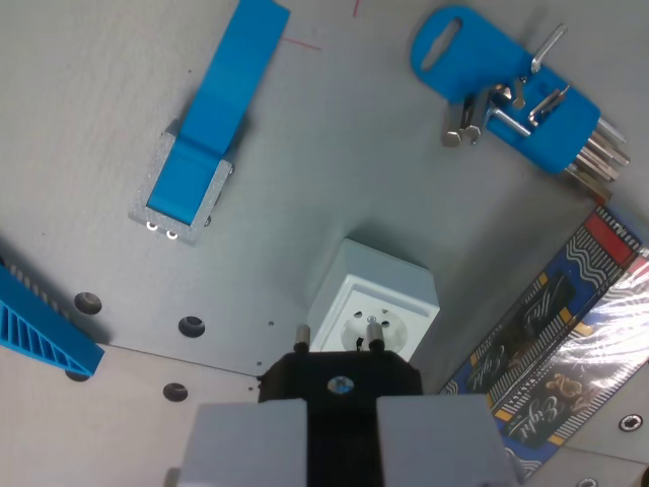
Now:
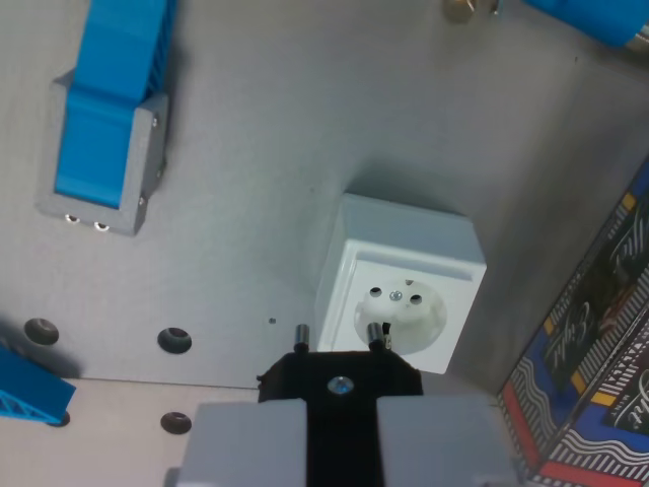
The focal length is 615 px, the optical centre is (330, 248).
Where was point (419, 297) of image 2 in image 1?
[387, 323]
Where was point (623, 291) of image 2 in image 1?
[528, 341]
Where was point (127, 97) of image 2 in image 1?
[215, 151]
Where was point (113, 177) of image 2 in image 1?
[192, 203]
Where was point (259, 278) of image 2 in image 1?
[268, 289]
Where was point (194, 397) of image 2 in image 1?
[196, 374]
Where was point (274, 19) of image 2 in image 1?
[322, 112]
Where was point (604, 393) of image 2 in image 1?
[505, 411]
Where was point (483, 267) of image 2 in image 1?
[437, 308]
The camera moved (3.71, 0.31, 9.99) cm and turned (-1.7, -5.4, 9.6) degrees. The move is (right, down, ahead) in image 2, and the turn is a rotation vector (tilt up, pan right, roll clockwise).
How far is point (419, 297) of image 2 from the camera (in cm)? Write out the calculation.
Same point in image 1: (387, 323)
Lens distortion: small
Corrected for the turn = (387, 323) rotated by (1.7, 5.4, -9.6) degrees = (456, 290)
Disparity in x = 456 - 419 = 37 px
Pixels from centre = 456 - 330 = 126 px
Depth = (focal length · move right - pixels from centre · move ahead) / disparity = (615 · 3.71 - 126 · 9.99) / 37 = (2281.65 - 1258.74) / 37 = 1022.91 / 37 = 27.6 cm
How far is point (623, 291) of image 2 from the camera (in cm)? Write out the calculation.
Same point in image 1: (528, 341)
Lens distortion: small
Corrected for the turn = (528, 341) rotated by (1.7, 5.4, -9.6) degrees = (605, 285)
Disparity in x = 605 - 623 = -18 px
Pixels from centre = 605 - 330 = 275 px
Depth = (focal length · move right - pixels from centre · move ahead) / disparity = (615 · 3.71 - 275 · 9.99) / (-18) = (2281.65 - 2747.25) / (-18) = -465.6 / (-18) = 25.9 cm
